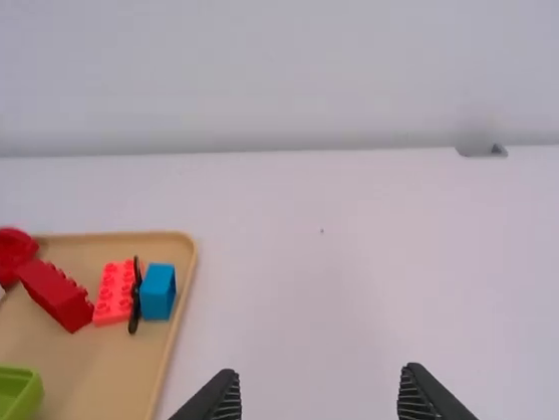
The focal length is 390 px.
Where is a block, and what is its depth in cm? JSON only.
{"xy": [160, 280], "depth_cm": 29.5}
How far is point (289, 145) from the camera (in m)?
0.558
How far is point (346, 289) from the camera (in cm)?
33.8
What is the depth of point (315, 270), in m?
0.356
